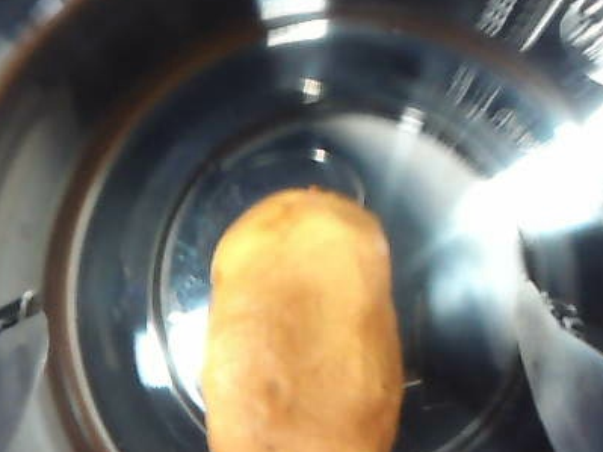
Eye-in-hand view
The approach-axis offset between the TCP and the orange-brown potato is 1 centimetre.
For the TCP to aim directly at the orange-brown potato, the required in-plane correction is 0 centimetres to the right and 2 centimetres down.
